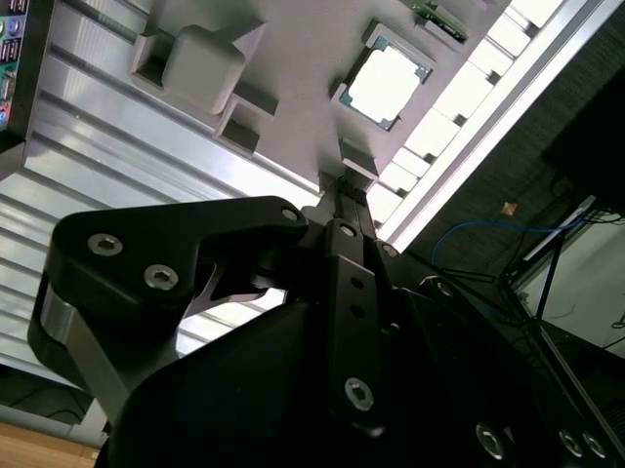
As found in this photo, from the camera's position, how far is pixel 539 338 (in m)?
1.108

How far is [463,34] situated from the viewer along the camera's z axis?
25.7cm

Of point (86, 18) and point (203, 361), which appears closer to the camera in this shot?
point (203, 361)

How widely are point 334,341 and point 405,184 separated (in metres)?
0.298

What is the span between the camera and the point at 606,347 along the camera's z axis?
145.6 cm

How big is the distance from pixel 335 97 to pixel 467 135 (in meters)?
0.122

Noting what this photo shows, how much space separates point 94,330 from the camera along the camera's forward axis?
72 millimetres

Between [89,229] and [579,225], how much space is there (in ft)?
4.584

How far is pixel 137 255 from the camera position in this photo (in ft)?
0.255

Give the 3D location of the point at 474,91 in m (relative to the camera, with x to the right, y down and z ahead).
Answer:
(0.131, -0.113, 0.309)

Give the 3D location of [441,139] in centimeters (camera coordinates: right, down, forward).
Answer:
(11.2, -7.9, 33.1)

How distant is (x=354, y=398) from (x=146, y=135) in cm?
32.3

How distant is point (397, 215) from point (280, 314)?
300 mm

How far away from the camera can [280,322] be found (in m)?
0.083

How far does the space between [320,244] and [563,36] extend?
293mm

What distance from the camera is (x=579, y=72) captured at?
41.30 inches

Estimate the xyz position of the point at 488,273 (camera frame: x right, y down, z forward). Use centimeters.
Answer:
(65.3, 15.5, 141.4)

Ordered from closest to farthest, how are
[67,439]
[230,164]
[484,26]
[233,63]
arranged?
1. [233,63]
2. [484,26]
3. [230,164]
4. [67,439]

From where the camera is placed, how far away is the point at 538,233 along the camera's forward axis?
1312 mm

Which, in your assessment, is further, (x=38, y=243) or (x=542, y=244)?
(x=542, y=244)

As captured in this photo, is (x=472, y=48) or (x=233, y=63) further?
(x=472, y=48)

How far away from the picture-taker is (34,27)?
27.0cm

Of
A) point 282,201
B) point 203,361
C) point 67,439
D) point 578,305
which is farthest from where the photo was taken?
point 578,305
